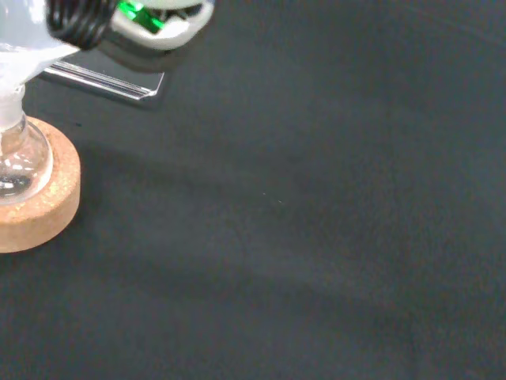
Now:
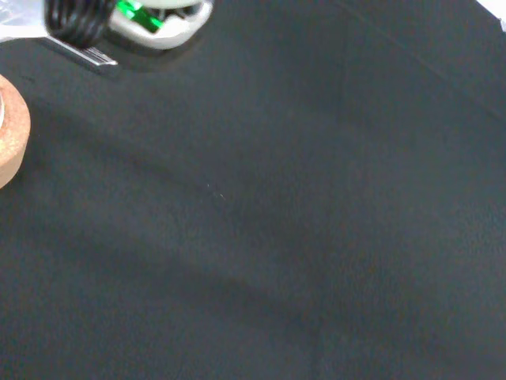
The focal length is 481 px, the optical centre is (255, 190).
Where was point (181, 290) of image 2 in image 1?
[254, 303]
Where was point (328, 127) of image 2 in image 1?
[379, 114]
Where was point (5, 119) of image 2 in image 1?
[55, 162]
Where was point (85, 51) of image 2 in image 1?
[124, 89]
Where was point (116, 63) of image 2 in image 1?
[154, 94]
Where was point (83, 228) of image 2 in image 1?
[147, 256]
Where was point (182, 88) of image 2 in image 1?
[221, 104]
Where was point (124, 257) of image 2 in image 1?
[191, 278]
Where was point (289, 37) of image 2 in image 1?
[321, 34]
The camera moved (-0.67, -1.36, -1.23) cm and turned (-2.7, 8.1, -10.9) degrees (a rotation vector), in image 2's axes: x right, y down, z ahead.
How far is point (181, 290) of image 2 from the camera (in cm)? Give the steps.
Match in image 1: (254, 303)
Lens distortion: small
Without the rotation = (254, 303) rotated by (2.7, -8.1, 10.9) degrees = (167, 272)
Disparity in y = 272 - 290 = -18 px
Pixels from centre = 272 - 190 = 82 px
Depth = (focal length * move down - pixels from centre * move ahead) / disparity = (481 * (-1.36) - 82 * (-1.23)) / (-18) = (-654.16 - (-100.86)) / (-18) = -553.3 / (-18) = 30.7 cm
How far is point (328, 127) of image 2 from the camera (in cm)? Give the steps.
Match in image 1: (379, 114)
Lens distortion: small
Without the rotation = (379, 114) rotated by (2.7, -8.1, 10.9) degrees = (323, 111)
Disparity in y = 111 - 127 = -16 px
Pixels from centre = 111 - 190 = -79 px
Depth = (focal length * move down - pixels from centre * move ahead) / disparity = (481 * (-1.36) - (-79) * (-1.23)) / (-16) = (-654.16 - 97.17) / (-16) = -751.33 / (-16) = 47.0 cm
